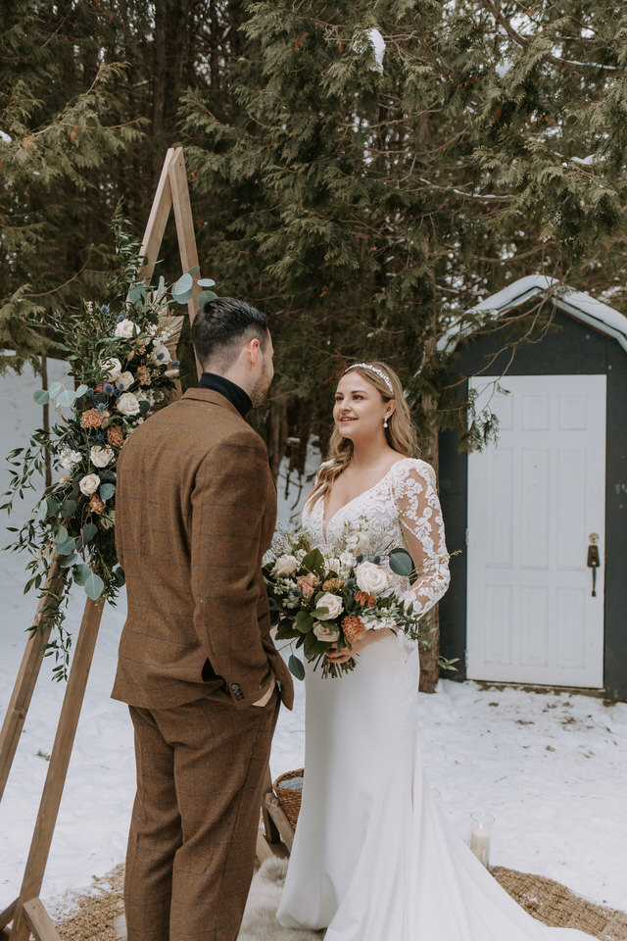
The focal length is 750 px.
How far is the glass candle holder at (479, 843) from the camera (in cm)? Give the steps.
Endpoints: (489, 814), (484, 866)
Actual size ≈ 21.8 cm
Size in the image = √((489 - 484)² + (866 - 814)²) = 52 px
Depth = focal length × actual size / size in the image = 750 × 21.8 / 52 = 314.4 cm
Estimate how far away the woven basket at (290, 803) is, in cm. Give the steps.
Endpoints: (301, 768), (294, 830)
Actual size ≈ 27.6 cm
Size in the image = √((301 - 294)² + (830 - 768)²) = 62 px
Depth = focal length × actual size / size in the image = 750 × 27.6 / 62 = 333.9 cm
